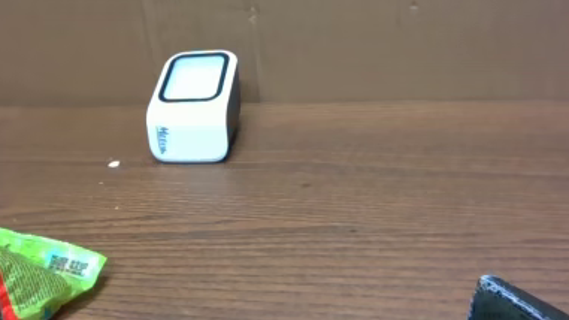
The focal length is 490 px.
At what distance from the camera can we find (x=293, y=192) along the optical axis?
0.466 meters

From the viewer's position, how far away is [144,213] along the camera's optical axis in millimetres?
452

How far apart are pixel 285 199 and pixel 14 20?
20.39 inches

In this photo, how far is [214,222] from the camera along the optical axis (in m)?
0.433

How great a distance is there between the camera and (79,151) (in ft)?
1.878

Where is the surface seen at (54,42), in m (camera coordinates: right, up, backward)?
(-0.342, 0.174, -0.677)

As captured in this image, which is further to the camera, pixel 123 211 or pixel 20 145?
pixel 20 145

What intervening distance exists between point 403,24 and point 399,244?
295 millimetres

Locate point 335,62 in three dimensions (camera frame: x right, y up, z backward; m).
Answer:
(0.063, 0.124, -0.617)

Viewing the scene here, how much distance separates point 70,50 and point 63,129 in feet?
0.419

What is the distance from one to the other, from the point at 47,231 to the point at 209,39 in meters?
0.323

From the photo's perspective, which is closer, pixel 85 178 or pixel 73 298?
pixel 73 298

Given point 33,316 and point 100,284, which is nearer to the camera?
point 33,316

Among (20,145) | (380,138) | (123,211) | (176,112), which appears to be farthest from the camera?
(20,145)

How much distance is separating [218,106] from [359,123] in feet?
0.575

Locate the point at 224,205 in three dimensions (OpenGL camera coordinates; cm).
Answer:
(-5.7, -4.2, -45.3)

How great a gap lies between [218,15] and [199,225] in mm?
305

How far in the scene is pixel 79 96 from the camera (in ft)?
2.348

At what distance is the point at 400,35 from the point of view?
1.921ft

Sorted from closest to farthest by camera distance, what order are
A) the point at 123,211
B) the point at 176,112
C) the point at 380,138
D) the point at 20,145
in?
the point at 123,211, the point at 176,112, the point at 380,138, the point at 20,145

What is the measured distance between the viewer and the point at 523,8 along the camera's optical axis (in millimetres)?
548

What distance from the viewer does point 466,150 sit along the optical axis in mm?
510

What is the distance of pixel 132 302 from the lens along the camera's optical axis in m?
0.354
